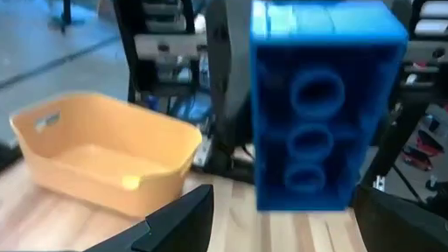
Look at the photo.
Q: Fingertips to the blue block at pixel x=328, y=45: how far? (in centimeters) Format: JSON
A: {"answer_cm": 6.1}
